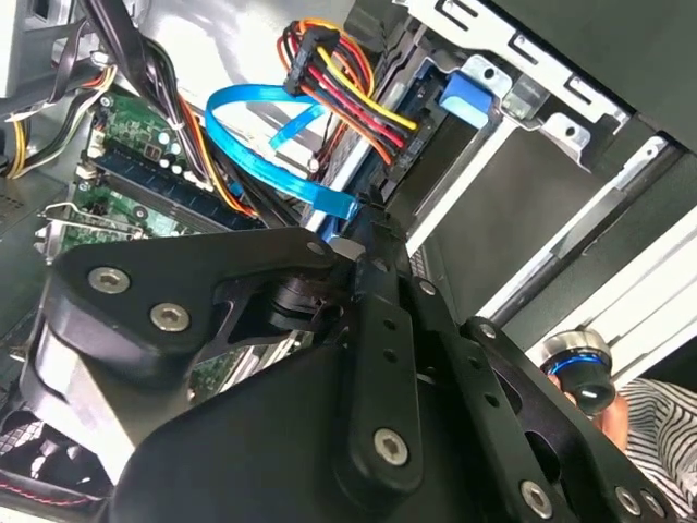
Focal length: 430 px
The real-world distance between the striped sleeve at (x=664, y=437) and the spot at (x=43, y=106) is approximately 34.2in.
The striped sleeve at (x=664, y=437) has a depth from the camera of 26.2in.
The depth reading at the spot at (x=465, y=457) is 3.0in.
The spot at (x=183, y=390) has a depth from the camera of 2.9in.
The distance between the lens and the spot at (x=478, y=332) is 4.5in.
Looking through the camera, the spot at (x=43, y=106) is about 8.9in away.
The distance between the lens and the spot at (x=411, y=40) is 7.6in.
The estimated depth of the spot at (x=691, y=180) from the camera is 5.5in.
